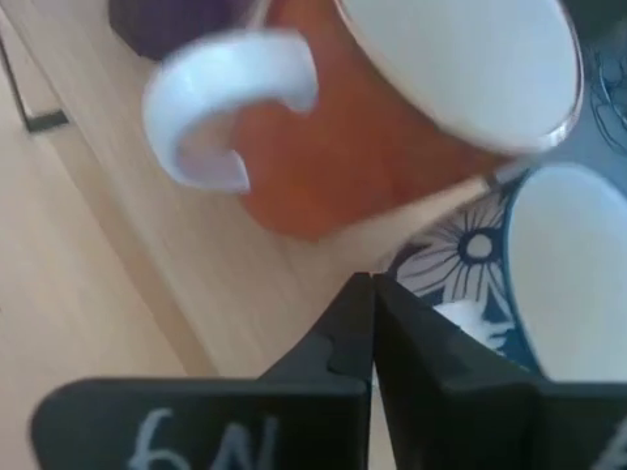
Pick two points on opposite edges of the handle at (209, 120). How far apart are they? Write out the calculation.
Actual size: about 5.0 cm
Edges: (168, 173), (281, 30)
Size in pixels = sqrt((281 - 168)^2 + (173 - 30)^2) = 182 px
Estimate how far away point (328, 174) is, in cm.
13.2
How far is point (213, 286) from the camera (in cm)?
17.8
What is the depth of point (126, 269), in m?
0.30
